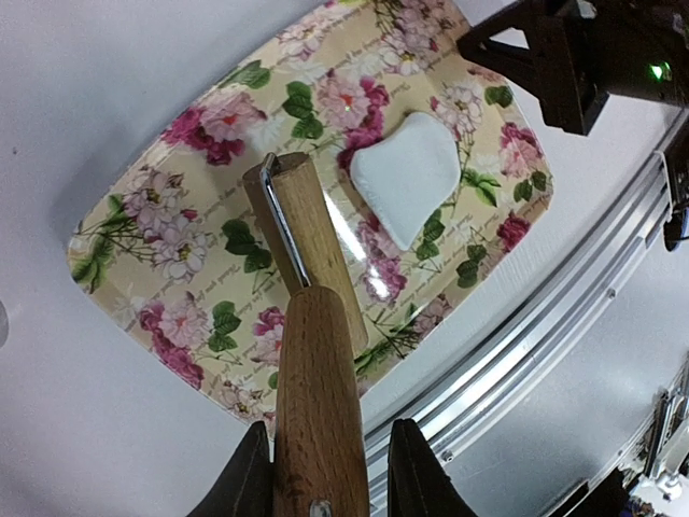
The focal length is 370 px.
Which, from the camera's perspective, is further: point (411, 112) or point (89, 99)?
point (411, 112)

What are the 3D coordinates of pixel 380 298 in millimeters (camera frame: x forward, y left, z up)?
(249, -31, -32)

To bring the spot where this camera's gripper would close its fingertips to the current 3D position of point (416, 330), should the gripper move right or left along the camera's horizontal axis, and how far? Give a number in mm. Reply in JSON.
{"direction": "right", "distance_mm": 58}

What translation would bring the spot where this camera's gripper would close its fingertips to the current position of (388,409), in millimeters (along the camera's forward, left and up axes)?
(190, -43, -79)

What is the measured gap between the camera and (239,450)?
0.074m

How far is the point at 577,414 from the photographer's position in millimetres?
369

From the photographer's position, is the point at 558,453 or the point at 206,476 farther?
the point at 558,453

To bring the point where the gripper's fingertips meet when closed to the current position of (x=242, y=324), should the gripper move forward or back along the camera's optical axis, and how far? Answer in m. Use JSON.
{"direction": "forward", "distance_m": 0.135}

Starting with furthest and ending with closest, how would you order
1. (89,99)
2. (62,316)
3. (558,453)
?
(558,453)
(62,316)
(89,99)

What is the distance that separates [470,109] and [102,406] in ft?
1.125

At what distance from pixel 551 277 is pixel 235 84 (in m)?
0.304

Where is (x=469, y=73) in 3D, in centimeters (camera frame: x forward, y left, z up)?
(22.7, -9.5, 12.6)

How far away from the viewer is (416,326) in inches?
10.20

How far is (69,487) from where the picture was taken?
223 mm

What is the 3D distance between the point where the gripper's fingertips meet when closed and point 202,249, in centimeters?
15.1

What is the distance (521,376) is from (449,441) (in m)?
0.090

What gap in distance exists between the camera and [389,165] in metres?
0.216

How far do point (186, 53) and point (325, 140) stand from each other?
0.100 meters

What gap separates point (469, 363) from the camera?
0.936 ft

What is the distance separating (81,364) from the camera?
205mm

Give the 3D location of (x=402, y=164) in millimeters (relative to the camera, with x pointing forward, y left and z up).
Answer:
(218, -41, 54)

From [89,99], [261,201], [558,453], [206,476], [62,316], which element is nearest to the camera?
[261,201]

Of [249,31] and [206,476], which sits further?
[206,476]

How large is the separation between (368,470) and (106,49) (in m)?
0.371

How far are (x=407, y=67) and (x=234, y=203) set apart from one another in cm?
14.0

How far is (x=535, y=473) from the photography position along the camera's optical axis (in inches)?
14.89

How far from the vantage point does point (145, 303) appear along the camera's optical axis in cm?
20.8
